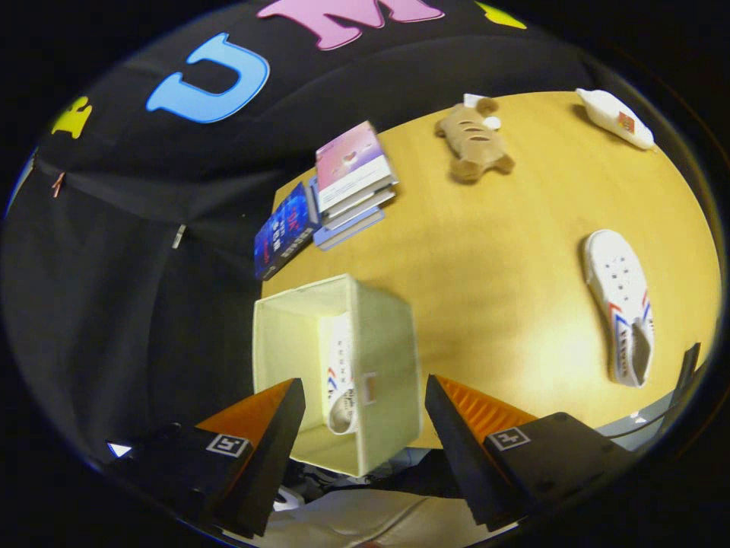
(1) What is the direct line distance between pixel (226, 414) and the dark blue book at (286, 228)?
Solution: 54.6 cm
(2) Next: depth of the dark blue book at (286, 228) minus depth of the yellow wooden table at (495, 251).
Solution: 23.4 cm
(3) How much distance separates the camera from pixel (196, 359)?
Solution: 73.4 cm
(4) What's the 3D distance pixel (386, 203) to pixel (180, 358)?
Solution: 92.0 cm
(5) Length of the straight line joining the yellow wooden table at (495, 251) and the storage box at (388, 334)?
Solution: 21.6 cm
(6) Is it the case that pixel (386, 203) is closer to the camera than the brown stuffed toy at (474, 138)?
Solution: No
